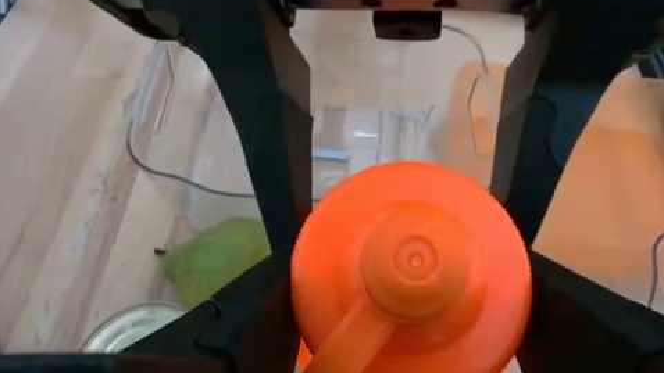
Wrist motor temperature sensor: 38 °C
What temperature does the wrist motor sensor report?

The wrist motor temperature sensor reports 38 °C.

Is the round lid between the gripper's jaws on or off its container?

It appears to be on.

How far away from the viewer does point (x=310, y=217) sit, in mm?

90 mm

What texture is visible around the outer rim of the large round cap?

Fine ridges

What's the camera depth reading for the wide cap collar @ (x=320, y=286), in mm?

84 mm

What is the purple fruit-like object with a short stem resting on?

The fruit-like object with a short stem is green rather than purple, and it rests on a wooden surface.

